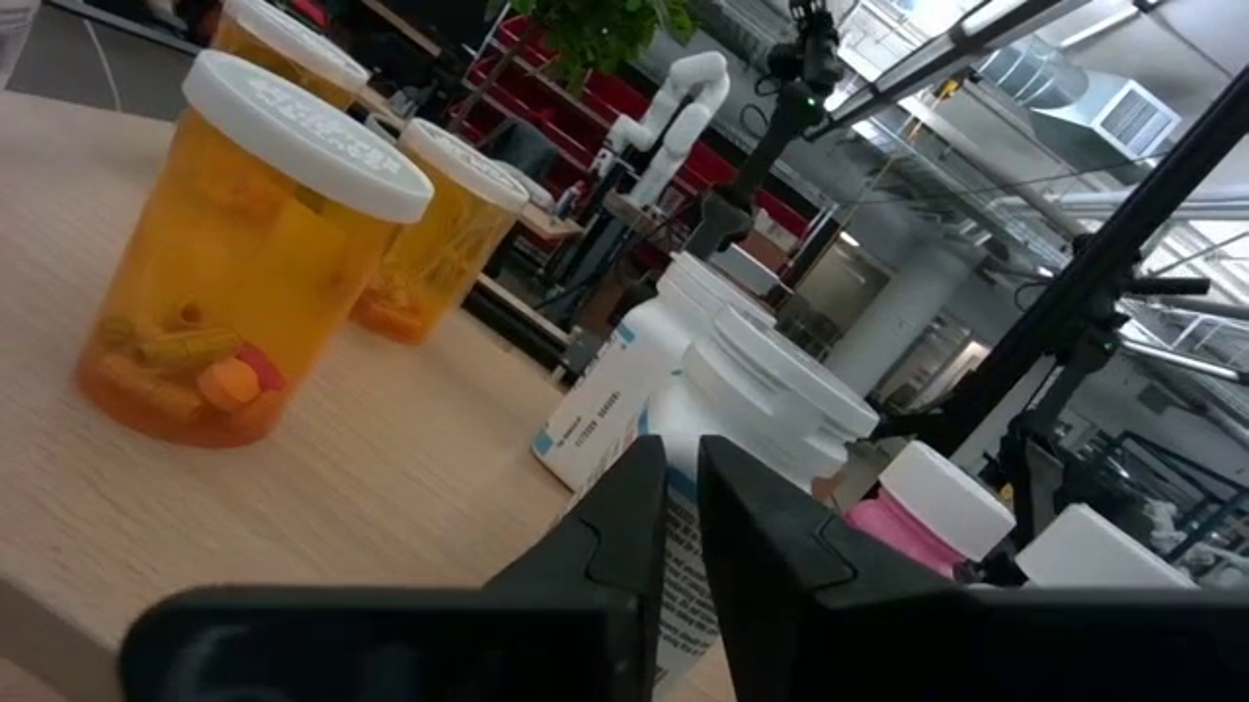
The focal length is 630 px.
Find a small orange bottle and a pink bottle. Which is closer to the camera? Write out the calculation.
Small orange bottle: pixel (287, 195), depth: about 11.0 cm
Pink bottle: pixel (933, 515), depth: about 21.0 cm
Depths: 11.0 < 21.0
Closer: small orange bottle
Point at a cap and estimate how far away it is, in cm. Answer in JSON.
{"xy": [266, 114], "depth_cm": 10.3}
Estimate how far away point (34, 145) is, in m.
0.178
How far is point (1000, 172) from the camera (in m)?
4.523
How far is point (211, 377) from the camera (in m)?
0.123
